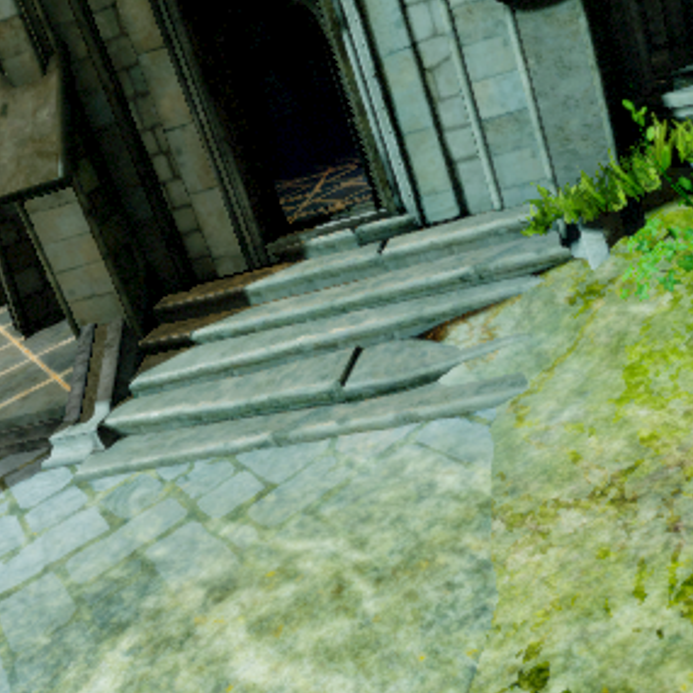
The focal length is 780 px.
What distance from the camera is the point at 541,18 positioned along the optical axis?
5796 millimetres

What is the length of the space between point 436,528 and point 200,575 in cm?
147

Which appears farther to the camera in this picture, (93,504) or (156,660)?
(93,504)

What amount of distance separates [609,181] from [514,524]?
2735mm

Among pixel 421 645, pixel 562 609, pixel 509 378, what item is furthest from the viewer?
pixel 509 378

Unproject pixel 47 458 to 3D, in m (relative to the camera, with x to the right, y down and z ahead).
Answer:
(-2.65, 0.94, 6.96)

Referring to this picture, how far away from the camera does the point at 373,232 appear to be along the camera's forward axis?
7477 mm

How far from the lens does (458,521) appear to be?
4.62m

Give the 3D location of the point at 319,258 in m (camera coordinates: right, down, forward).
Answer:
(-0.27, -0.90, 7.61)

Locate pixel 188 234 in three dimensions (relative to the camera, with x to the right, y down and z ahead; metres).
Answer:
(-1.63, -1.19, 7.88)

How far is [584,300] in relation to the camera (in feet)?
19.0

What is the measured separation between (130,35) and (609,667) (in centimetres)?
643

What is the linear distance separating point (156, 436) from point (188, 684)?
9.33ft

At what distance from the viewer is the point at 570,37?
5.83m

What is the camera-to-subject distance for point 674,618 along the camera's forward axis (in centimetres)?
313

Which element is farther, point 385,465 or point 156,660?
point 385,465

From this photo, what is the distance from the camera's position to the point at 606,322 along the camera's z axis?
17.9 ft

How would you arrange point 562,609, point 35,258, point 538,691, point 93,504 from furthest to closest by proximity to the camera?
point 35,258 → point 93,504 → point 562,609 → point 538,691

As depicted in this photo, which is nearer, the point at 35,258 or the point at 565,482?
the point at 565,482

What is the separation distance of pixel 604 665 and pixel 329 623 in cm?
151

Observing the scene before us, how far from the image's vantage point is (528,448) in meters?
4.88

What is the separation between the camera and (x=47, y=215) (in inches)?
282

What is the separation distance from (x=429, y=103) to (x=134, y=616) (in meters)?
4.77
